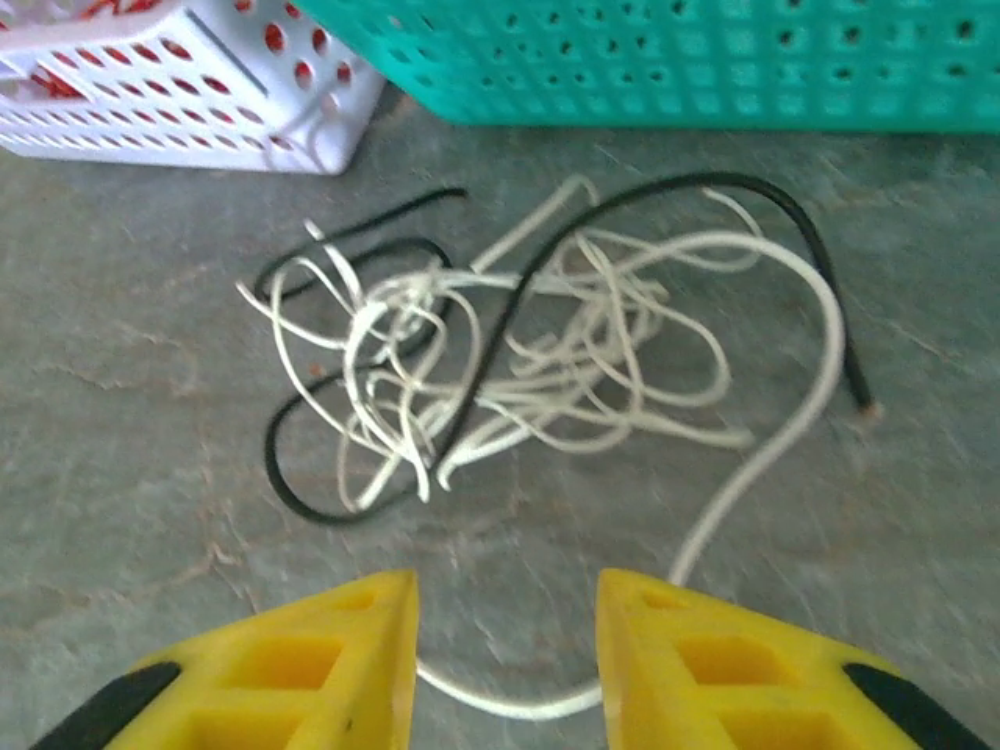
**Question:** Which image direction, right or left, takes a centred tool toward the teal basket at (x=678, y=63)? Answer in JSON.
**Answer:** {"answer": "right"}

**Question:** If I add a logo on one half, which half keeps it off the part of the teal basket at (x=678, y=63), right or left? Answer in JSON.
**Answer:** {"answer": "left"}

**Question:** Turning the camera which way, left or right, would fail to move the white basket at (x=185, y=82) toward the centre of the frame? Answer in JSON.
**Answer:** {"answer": "right"}

